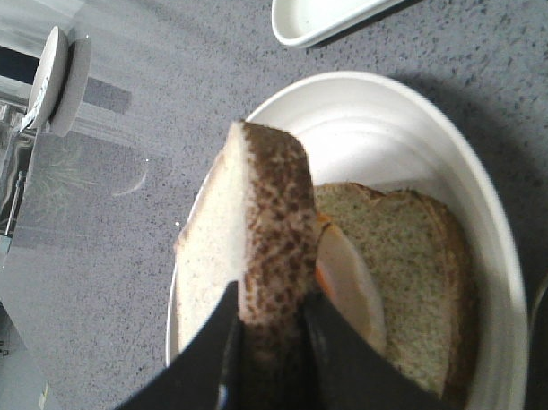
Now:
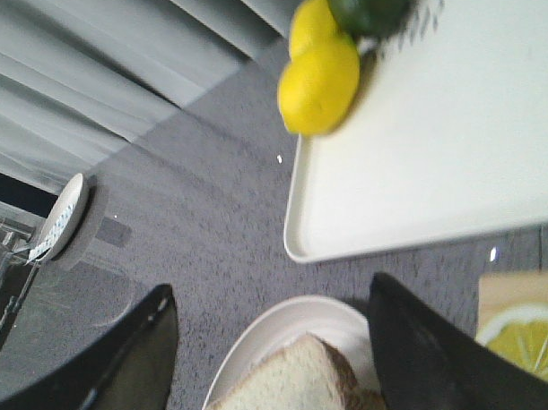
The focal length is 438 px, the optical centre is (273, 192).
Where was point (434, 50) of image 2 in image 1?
out of view
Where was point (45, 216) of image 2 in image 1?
[34, 84]
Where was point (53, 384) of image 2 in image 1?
on the gripper
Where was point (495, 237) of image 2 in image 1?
out of view
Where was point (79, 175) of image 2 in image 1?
[55, 28]
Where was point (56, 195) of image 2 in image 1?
[38, 58]
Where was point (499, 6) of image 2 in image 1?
out of view
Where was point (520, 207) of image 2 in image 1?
out of view
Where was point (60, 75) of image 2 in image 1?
out of view
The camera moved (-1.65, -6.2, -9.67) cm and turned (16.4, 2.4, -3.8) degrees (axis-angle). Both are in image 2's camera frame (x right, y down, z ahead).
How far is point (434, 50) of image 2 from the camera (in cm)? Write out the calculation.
Match in image 1: out of view, so can't triangulate
Depth by eye ≈ 33.5 cm
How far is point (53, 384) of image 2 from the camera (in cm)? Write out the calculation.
Match in image 1: it moves with the camera, so can't triangulate
Depth by eye ≈ 7.1 cm
